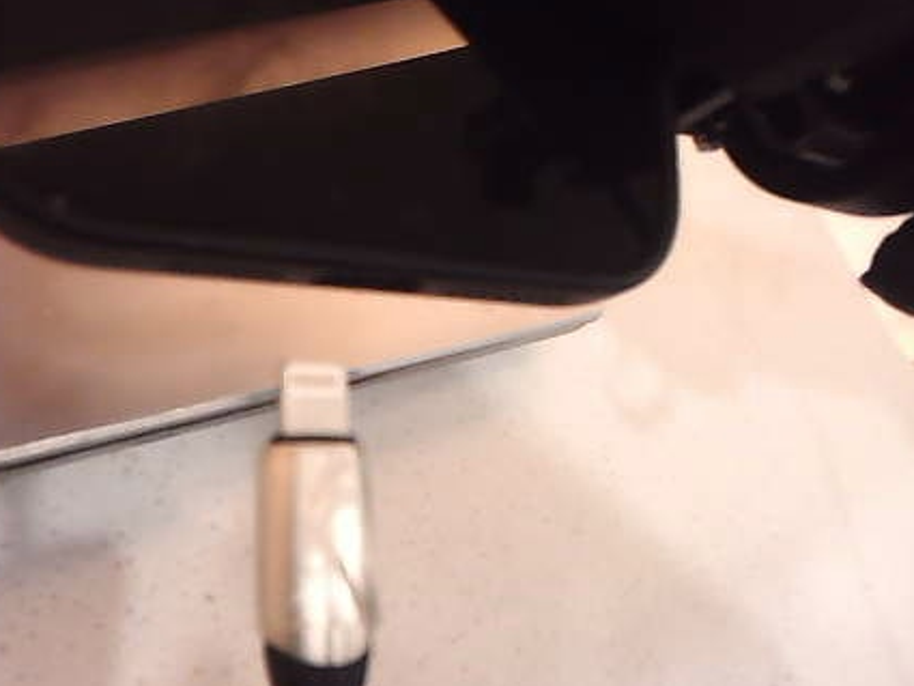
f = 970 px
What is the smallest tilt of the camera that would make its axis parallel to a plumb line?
Around 54 deg.

